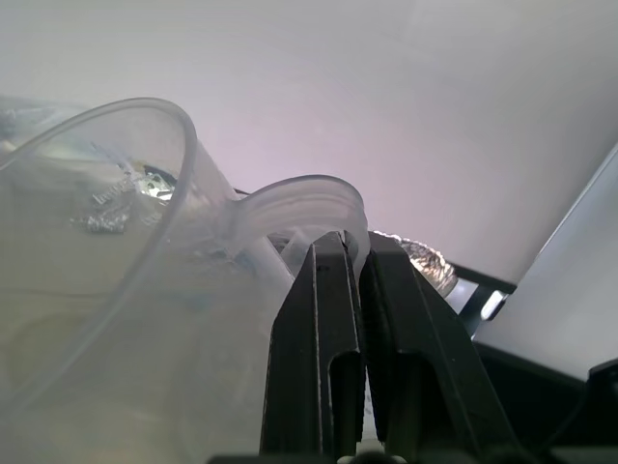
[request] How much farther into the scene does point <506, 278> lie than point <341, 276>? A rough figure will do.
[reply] Looks like 68 cm.
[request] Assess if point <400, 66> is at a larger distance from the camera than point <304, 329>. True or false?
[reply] true
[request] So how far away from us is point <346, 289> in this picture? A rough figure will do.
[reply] It's 7 cm away.
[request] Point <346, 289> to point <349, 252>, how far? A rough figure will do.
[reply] Roughly 1 cm.
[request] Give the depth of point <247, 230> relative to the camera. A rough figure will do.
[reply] Around 9 cm.
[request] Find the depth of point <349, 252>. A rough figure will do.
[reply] About 8 cm from the camera.
